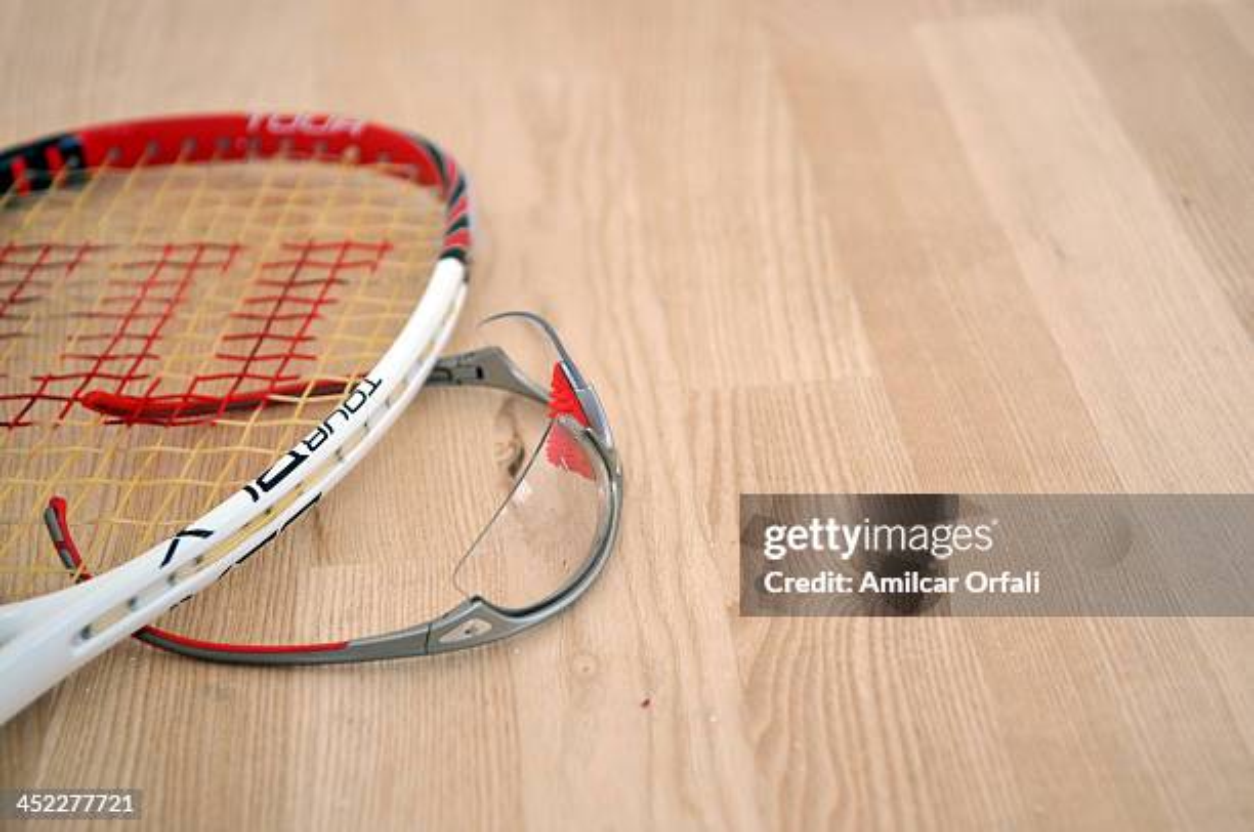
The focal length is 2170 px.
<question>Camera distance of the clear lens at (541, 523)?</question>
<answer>around 63.3 centimeters</answer>
